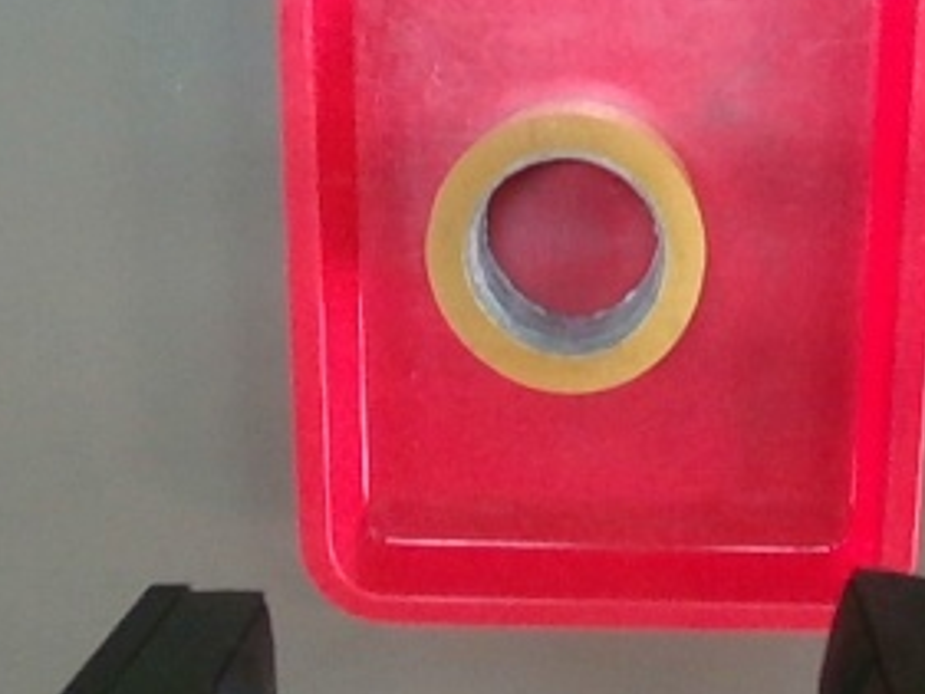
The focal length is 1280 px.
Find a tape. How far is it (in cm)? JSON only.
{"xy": [561, 353], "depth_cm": 50.9}
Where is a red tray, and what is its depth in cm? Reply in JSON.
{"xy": [722, 1], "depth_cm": 52.7}
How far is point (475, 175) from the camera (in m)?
0.491
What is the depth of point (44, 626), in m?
0.587
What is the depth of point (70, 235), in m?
0.550
